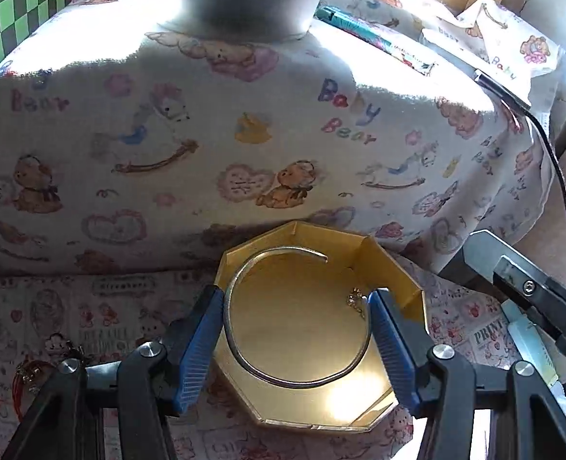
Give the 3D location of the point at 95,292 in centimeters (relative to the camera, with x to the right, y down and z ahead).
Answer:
(-11.9, 4.1, 15.9)

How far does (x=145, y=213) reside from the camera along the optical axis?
138mm

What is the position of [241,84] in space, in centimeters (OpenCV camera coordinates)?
(-1.5, -5.1, 9.6)

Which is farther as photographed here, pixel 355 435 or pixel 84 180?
pixel 355 435

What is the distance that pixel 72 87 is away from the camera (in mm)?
75

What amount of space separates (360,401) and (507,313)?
0.658ft

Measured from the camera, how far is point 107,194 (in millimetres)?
120

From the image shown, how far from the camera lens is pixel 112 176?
0.373 feet

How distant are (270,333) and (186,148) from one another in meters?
0.12

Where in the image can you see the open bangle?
(247, 357)

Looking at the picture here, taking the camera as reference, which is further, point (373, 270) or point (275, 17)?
point (373, 270)

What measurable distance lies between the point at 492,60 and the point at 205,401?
352mm

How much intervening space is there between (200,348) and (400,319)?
0.07 m

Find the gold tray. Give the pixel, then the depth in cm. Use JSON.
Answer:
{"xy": [407, 280], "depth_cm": 16.6}

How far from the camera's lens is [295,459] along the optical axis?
128mm

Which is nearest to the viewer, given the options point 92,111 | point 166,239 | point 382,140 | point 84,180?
point 92,111

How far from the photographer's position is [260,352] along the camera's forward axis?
0.531ft

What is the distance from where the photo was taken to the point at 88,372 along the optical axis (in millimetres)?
70

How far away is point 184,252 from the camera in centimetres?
17.2
